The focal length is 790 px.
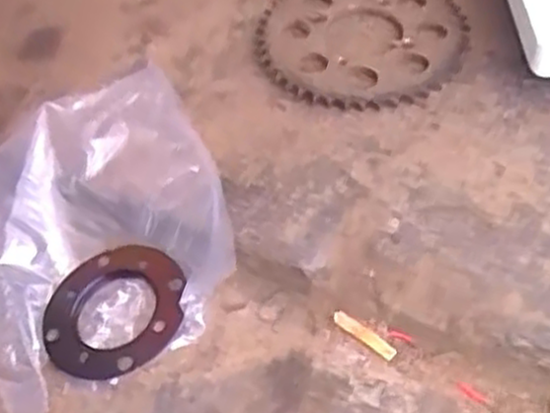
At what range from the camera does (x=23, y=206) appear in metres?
0.579

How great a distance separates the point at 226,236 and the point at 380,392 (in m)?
0.143

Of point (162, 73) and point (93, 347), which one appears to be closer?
point (93, 347)

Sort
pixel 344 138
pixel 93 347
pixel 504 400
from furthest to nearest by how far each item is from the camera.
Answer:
1. pixel 344 138
2. pixel 93 347
3. pixel 504 400

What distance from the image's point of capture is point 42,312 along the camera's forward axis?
21.97 inches

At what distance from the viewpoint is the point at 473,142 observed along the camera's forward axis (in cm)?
57.5

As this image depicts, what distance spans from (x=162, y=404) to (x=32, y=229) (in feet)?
0.540

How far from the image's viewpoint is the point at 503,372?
18.75 inches

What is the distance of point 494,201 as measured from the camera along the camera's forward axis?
53.5 centimetres

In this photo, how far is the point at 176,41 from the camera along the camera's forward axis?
672 millimetres

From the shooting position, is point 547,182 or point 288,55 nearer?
point 547,182

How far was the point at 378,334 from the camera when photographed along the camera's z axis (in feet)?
1.660

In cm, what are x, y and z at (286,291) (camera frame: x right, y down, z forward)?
(0.8, 5.9, 53.5)

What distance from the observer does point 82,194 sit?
0.580m

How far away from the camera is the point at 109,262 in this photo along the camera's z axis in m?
0.567

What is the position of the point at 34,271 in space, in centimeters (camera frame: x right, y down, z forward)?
(-17.1, 4.6, 56.2)

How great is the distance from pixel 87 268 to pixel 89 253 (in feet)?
0.036

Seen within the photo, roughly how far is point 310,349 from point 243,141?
6.66 inches

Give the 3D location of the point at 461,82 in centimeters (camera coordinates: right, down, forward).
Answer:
(14.3, -9.4, 60.7)

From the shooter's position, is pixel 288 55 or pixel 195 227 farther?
pixel 288 55

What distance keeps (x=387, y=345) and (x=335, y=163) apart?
142 mm

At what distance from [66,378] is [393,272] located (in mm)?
228

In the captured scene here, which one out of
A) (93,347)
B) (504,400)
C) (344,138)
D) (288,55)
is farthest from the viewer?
(288,55)
